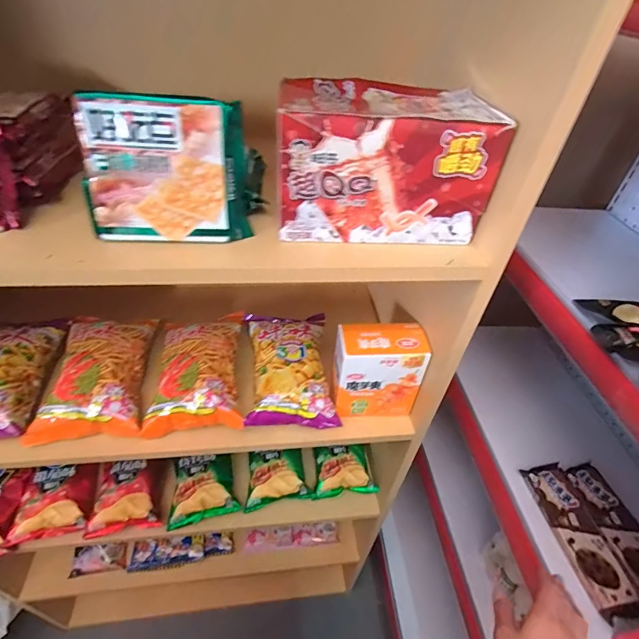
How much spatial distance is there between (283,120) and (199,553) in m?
1.05

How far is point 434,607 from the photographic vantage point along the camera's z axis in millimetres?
1063

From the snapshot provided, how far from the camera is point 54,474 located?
76.0cm

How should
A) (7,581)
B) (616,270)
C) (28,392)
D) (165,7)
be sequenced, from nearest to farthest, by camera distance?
(28,392), (616,270), (165,7), (7,581)

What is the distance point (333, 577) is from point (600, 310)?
1.09 m

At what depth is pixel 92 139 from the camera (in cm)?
33.0

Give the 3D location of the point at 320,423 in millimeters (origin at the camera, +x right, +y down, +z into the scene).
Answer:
(1, 159, 588)

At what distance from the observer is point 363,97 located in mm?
377

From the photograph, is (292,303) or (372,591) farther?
(372,591)

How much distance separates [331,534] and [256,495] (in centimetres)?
37.4

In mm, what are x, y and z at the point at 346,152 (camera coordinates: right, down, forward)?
(24, -147, 338)

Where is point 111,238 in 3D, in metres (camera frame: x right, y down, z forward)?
(-0.200, -0.078, 0.369)

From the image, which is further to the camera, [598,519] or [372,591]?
[372,591]

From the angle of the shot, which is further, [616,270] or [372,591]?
[372,591]

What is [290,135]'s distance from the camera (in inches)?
12.85

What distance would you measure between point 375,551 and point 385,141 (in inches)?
50.56

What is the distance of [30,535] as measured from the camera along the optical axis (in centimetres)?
70.0

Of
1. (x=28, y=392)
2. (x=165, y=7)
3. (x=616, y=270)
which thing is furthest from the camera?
(x=165, y=7)

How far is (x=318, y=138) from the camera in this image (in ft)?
1.08

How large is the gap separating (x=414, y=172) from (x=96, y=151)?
284mm

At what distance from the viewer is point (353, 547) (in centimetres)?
102.6

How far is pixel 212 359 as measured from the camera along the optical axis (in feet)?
1.95

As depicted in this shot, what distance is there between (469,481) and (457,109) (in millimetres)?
810
